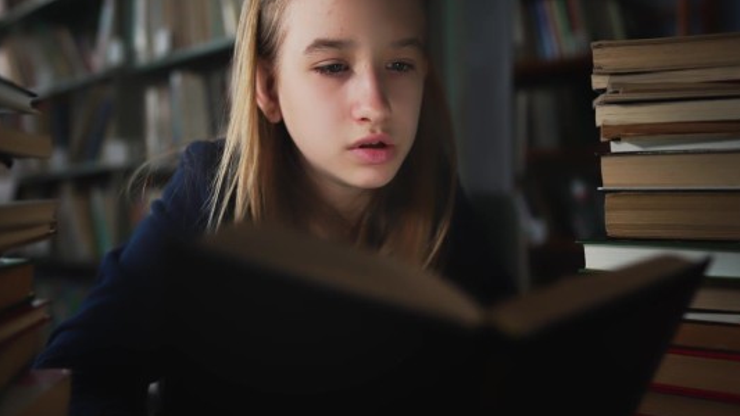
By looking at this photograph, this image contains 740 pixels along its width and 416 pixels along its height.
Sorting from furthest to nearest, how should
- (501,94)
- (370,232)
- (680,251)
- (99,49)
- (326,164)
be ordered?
(99,49)
(501,94)
(370,232)
(326,164)
(680,251)

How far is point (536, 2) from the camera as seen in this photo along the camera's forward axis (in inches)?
80.7

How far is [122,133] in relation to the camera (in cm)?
233

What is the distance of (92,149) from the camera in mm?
2531

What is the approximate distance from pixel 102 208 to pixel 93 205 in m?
0.06

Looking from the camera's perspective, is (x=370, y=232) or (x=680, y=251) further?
(x=370, y=232)

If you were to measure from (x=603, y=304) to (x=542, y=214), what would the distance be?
75.9 inches

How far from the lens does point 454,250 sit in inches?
33.5

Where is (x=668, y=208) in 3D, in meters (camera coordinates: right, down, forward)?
(0.25, 0.00, 0.49)

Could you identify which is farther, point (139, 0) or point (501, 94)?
point (139, 0)

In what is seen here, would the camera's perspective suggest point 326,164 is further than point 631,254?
Yes

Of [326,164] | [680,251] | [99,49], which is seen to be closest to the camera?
[680,251]

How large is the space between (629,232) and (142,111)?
2178 millimetres

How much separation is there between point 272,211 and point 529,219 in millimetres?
1516

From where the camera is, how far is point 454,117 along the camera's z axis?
1.16 metres

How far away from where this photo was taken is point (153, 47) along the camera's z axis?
2221mm

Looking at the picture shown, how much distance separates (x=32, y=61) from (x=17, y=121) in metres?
0.34

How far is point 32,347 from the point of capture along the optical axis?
0.46 metres

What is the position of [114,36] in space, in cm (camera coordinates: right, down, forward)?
(-96, -65, 232)

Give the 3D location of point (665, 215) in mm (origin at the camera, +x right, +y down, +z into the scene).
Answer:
(249, 6, 495)

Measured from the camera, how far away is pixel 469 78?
1156 millimetres

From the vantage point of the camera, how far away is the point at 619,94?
50 cm

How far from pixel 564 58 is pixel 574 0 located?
0.65 feet
